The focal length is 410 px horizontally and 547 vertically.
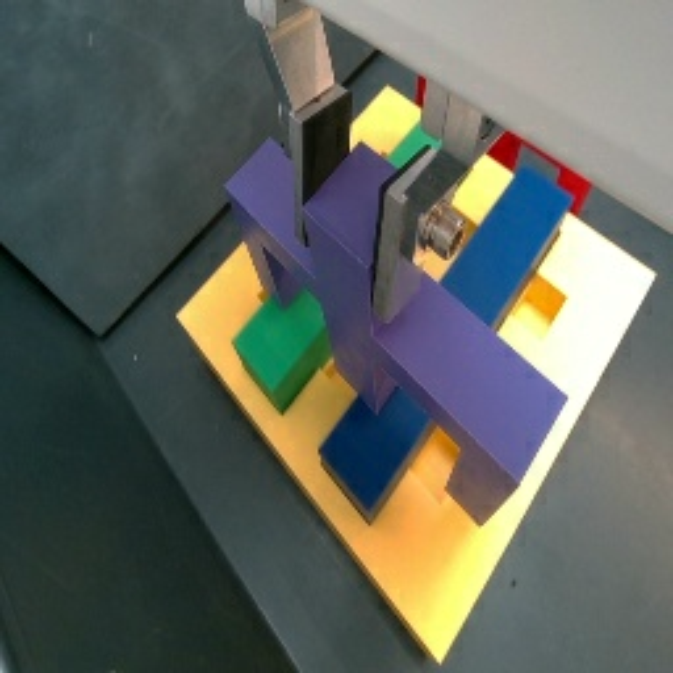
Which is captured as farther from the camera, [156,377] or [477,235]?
[156,377]

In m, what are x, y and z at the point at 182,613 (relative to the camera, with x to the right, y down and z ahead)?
(-0.078, 0.111, 0.219)

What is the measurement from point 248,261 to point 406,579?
19.1 cm

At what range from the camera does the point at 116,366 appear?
13.63 inches

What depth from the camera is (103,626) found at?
0.581 feet

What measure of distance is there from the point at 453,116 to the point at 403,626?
23.8cm

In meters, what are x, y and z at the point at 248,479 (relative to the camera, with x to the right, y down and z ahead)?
(-0.059, 0.077, 0.301)

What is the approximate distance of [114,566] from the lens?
8.05 inches

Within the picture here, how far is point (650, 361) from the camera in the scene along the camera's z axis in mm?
299

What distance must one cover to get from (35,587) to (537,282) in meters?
0.304

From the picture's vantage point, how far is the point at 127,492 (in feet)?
0.828

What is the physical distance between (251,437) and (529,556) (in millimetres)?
201

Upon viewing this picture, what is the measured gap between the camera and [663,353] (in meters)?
0.300

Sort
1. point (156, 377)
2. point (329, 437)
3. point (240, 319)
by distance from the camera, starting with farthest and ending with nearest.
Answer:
1. point (156, 377)
2. point (240, 319)
3. point (329, 437)

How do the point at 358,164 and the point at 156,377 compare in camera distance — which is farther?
the point at 156,377

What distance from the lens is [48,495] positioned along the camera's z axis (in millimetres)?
202

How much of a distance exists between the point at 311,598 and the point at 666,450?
0.823 feet

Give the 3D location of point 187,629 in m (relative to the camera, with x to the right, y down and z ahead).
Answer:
(-0.074, 0.114, 0.214)

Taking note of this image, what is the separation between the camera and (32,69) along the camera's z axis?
1.016 ft

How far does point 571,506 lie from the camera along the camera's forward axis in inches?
10.67

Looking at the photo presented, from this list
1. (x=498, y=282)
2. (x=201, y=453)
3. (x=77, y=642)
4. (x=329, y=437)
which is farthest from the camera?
(x=201, y=453)

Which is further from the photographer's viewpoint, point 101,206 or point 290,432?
point 101,206

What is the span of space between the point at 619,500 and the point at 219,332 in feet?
0.921
